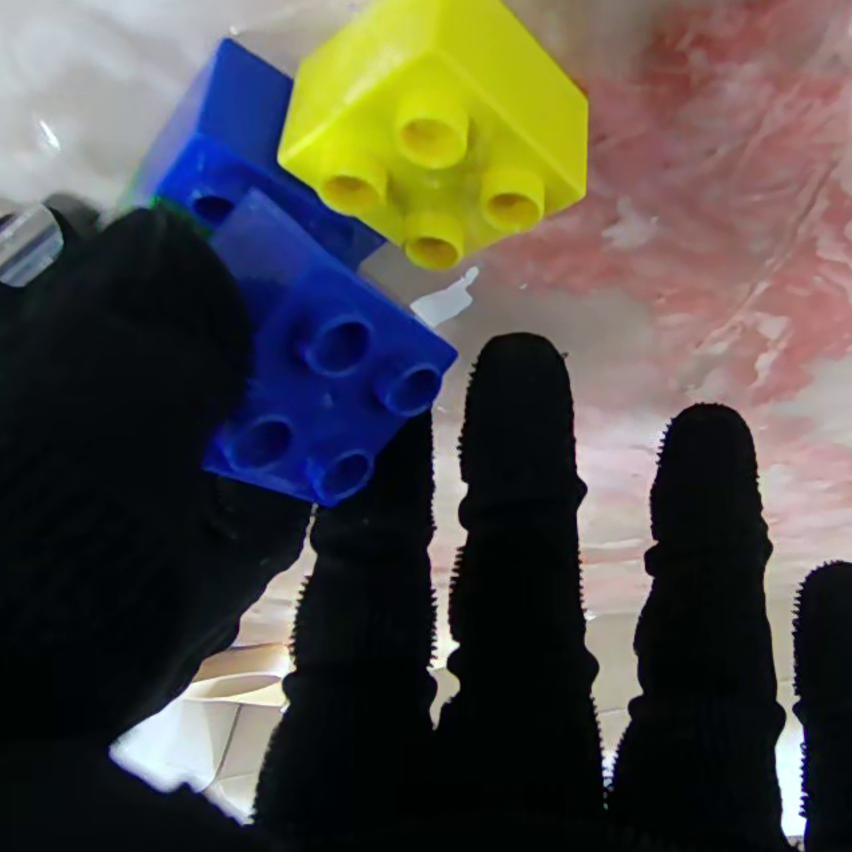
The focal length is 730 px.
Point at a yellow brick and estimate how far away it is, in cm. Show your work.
Position in the image: (436, 122)
Endpoints: (344, 29), (521, 230)
Size in the image = √((521 − 344)² + (230 − 29)²) = 268 px
Real size ≈ 3.7 cm
Distance from the camera = focal length × real size ÷ size in the image = 730 × 3.7 ÷ 268 = 10.1 cm
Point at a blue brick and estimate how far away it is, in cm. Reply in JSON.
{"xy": [353, 362], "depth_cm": 9.9}
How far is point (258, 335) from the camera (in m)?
0.092
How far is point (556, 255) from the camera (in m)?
0.157
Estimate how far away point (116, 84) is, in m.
0.119
